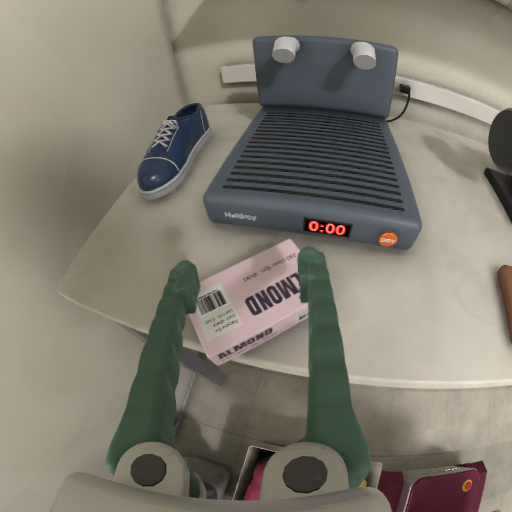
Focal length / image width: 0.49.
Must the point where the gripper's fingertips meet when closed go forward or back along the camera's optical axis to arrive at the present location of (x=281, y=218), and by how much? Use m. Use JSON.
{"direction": "forward", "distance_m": 0.100}

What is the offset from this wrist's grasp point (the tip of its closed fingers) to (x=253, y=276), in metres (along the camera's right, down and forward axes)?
(0.004, 0.008, 0.052)

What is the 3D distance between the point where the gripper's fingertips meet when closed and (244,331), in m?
0.055

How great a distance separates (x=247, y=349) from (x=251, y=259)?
0.084m

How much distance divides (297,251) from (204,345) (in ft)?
0.398

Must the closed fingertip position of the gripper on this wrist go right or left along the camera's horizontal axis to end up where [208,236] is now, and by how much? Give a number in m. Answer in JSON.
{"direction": "left", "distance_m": 0.053}

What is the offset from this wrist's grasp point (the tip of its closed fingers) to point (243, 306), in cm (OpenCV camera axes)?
(-0.5, 3.2, 3.5)

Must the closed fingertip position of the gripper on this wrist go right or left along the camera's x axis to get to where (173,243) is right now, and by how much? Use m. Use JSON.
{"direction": "left", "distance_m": 0.100}

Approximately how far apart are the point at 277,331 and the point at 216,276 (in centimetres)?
7.5

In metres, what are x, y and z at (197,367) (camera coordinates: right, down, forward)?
(-0.178, 0.339, 0.692)

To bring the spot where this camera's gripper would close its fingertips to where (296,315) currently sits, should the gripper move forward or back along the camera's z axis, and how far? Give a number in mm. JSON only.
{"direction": "forward", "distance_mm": 35}

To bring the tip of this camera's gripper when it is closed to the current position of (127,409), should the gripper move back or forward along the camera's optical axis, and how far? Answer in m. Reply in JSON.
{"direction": "back", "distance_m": 0.115}

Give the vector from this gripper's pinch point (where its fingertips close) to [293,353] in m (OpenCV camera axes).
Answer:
(0.040, 0.078, 0.039)

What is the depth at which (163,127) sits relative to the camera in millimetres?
380

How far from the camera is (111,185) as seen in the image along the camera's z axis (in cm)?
47.4

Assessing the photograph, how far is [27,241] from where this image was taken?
0.963ft

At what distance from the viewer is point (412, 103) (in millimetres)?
489

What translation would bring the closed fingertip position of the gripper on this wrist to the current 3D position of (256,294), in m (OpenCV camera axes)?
(0.006, 0.023, 0.041)

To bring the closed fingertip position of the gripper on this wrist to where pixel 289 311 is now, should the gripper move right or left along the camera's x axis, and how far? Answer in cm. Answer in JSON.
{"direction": "right", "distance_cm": 3.4}

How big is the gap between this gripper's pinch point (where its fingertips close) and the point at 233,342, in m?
0.062
